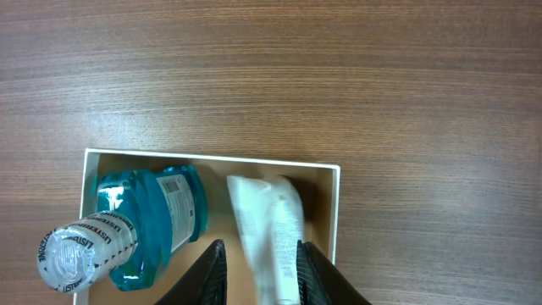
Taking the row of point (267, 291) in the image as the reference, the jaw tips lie above it.
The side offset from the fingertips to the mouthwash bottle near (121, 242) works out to 0.08 metres left.
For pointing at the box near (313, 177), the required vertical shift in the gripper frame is down.
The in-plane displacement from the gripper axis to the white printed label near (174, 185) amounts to 0.08 metres left and 0.04 metres down.
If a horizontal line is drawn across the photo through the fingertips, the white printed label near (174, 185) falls above it.
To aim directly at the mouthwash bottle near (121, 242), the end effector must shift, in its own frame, down.
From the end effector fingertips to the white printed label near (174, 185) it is 0.14 metres.
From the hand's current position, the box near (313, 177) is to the right.
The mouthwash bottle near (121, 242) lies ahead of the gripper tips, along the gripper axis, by 0.04 metres.
